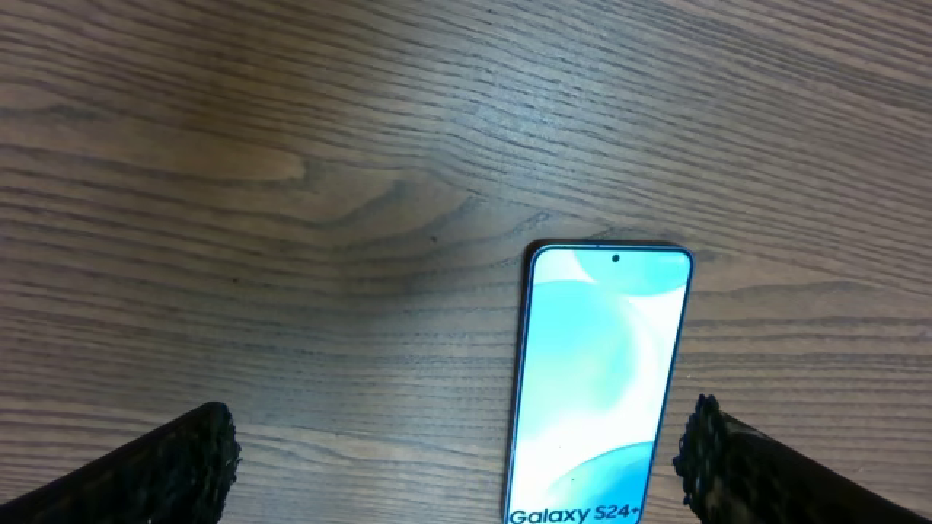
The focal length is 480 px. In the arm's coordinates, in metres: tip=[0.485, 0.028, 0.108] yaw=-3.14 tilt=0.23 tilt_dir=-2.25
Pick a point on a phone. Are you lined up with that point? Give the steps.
Phone: pixel (606, 288)
Where the gripper would land: (426, 270)
Error right in the image ≈ 0.078 m
Error up in the image ≈ -0.008 m
Image right, in the arm's axes = (cos(yaw), sin(yaw)) = (cos(-3.14), sin(-3.14)) = (-1.000, -0.002)
Image up, in the arm's axes = (-sin(yaw), cos(yaw)) = (0.002, -1.000)
Move = error right × image right + error up × image up = 0.078 × (-1.000, -0.002) + (-0.008) × (0.002, -1.000) = (-0.078, 0.008) m
New position = tip + move = (0.485, 0.028) + (-0.078, 0.008) = (0.407, 0.036) m
Length of the move = √((-0.078)² + 0.008²) = 0.078 m
Lined up (within 0.02 m)? 0.078 ≥ 0.02, so no
